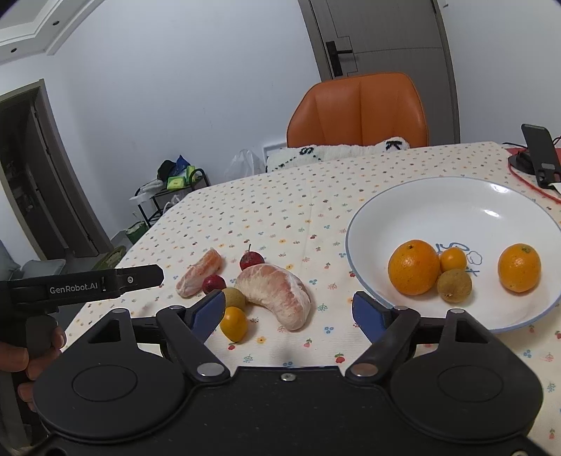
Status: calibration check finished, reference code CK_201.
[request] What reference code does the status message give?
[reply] The reference code is CK_201.
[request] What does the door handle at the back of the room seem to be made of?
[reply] Metal
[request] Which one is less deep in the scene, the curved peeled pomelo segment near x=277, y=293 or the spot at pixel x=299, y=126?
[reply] the curved peeled pomelo segment near x=277, y=293
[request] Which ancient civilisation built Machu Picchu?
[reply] The Inca
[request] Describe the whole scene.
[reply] A table with a speckled cloth holds a large pale dish and several pieces of fruit, some in the dish and some on the cloth. Black gripper parts fill the bottom of the view, and a hand is partly visible at the left. Behind the table are a chair, plain walls and a grey door.
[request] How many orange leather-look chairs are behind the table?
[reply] There is one orange chair behind the table.
